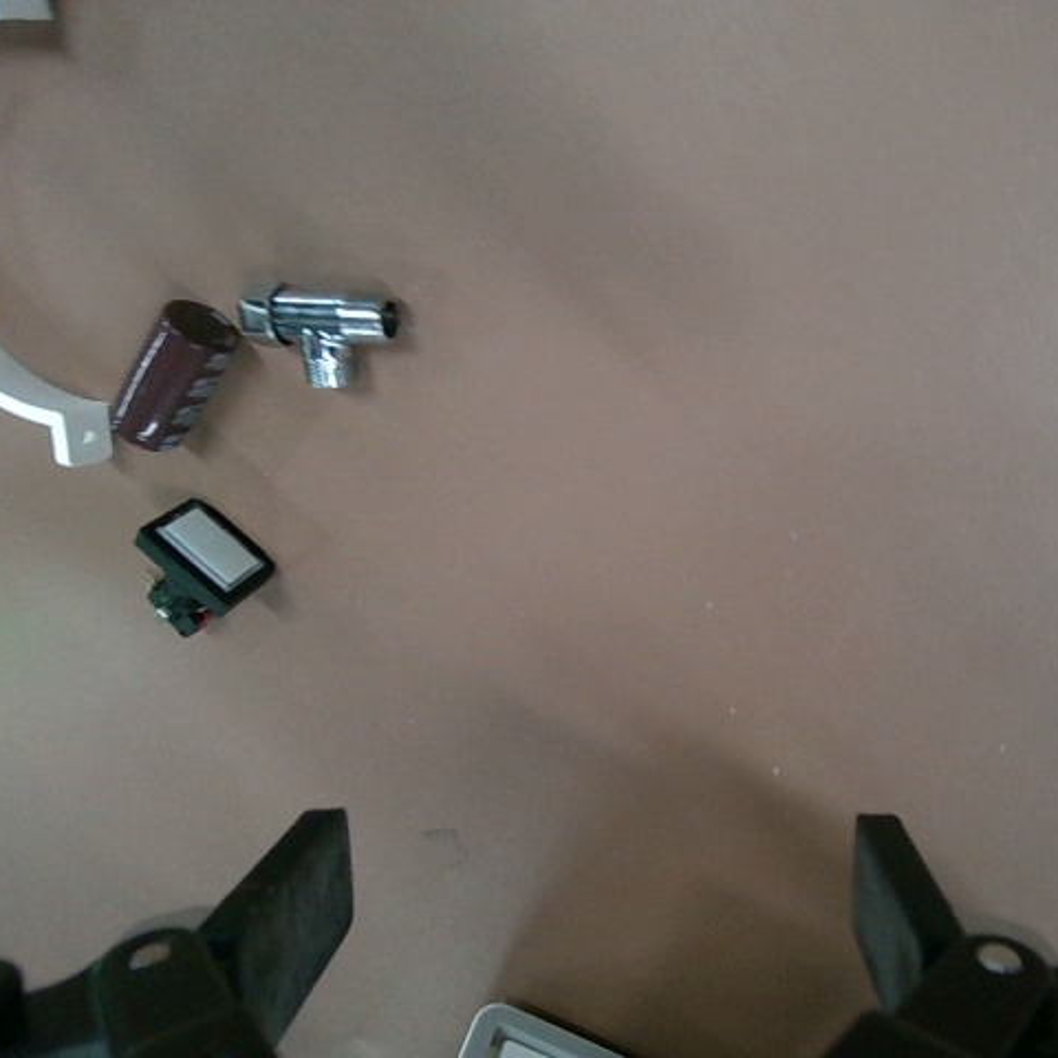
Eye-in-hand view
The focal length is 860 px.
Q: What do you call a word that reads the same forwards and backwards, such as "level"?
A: A palindrome
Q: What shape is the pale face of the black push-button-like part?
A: Its pale face is rectangular.
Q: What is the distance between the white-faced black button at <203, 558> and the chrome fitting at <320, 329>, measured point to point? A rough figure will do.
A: 122 mm
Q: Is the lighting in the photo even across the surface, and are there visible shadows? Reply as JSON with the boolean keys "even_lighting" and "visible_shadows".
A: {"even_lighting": false, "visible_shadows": true}
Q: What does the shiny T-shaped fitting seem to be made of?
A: It seems to be made of chrome-plated or polished metal.
